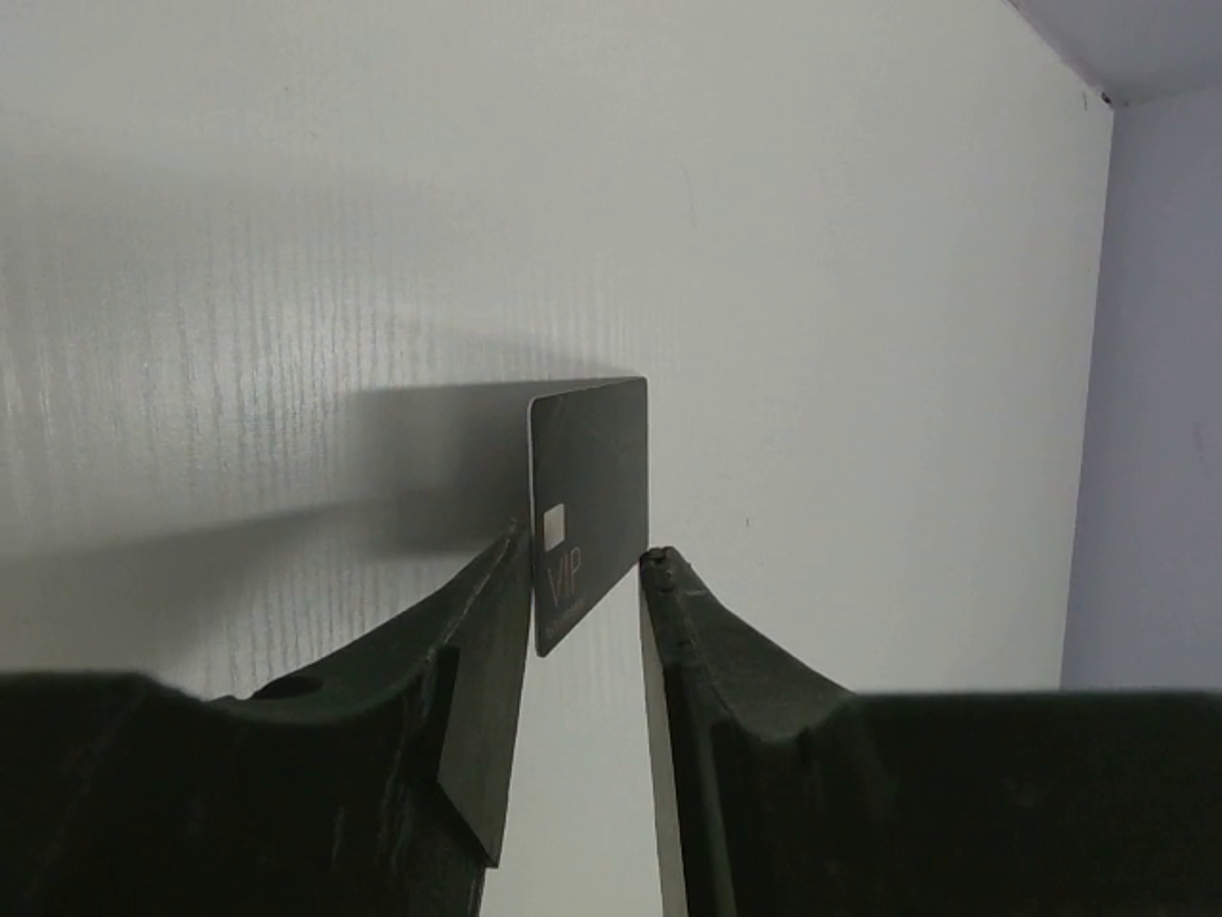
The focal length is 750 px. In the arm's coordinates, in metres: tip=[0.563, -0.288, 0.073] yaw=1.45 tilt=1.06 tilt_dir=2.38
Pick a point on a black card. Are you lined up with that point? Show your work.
Black card: at (587, 430)
Going straight down, the gripper lands at: (545, 553)
Gap right in the picture ≈ 0.020 m
Gap up in the picture ≈ 0.025 m
Picture right, in the arm's axes = (cos(yaw), sin(yaw)) = (cos(1.45), sin(1.45)) = (0.121, 0.993)
Picture up, in the arm's axes = (-sin(yaw), cos(yaw)) = (-0.993, 0.121)
Move = gap right × picture right + gap up × picture up = 0.020 × (0.121, 0.993) + 0.025 × (-0.993, 0.121) = (-0.022, 0.023) m
Goal = tip + move = (0.563, -0.288) + (-0.022, 0.023) = (0.541, -0.265) m
Distance to move = √((-0.022)² + 0.023²) = 0.032 m
Lined up (within 0.02 m)? 0.032 ≥ 0.02, so no
